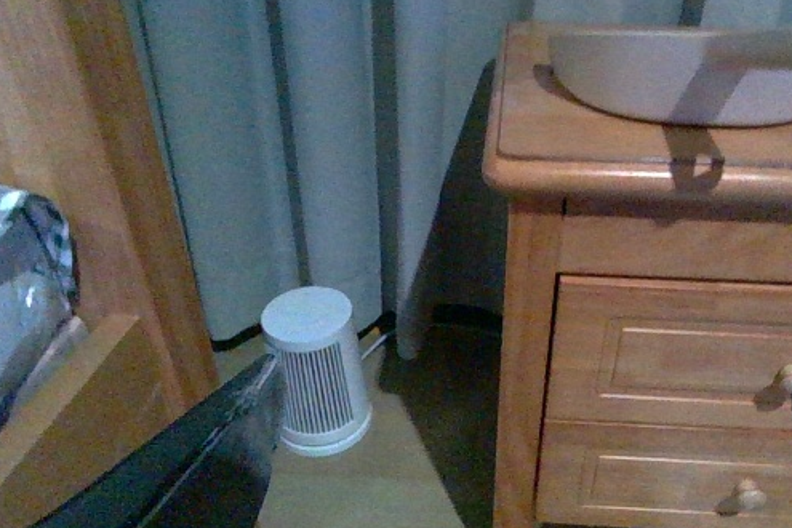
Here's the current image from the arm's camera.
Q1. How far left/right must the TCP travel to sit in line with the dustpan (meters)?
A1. 0.133 meters right

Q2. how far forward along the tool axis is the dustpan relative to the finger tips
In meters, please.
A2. Approx. 0.352 meters

